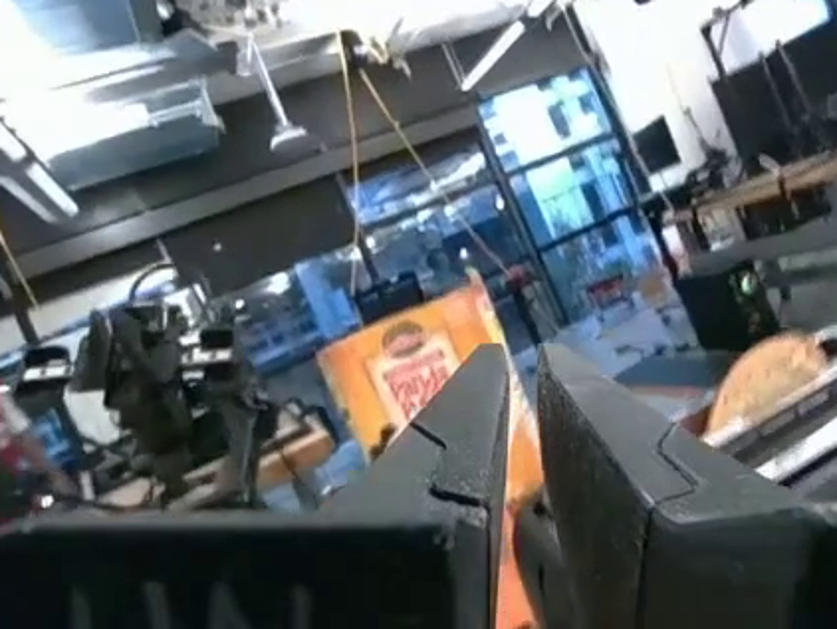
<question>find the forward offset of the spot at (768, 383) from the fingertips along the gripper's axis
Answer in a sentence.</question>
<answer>Looking down the gripper's axis, the fingertips are behind the spot at (768, 383) by 16.8 centimetres.</answer>
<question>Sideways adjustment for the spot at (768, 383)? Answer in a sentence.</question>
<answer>Seen from the wrist camera, the spot at (768, 383) is offset from the fingertips by 12.9 centimetres right.</answer>
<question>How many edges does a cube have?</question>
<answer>A cube has twelve edges.</answer>
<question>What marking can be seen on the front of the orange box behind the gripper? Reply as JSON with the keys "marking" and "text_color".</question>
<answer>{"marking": "a pale label with lettering", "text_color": "red"}</answer>
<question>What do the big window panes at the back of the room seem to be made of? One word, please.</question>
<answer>Glass</answer>
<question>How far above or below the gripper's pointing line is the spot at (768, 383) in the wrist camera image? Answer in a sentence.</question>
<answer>Aligning the fingers with the spot at (768, 383), as seen in the wrist camera, takes a vertical move of 10.0 centimetres down.</answer>
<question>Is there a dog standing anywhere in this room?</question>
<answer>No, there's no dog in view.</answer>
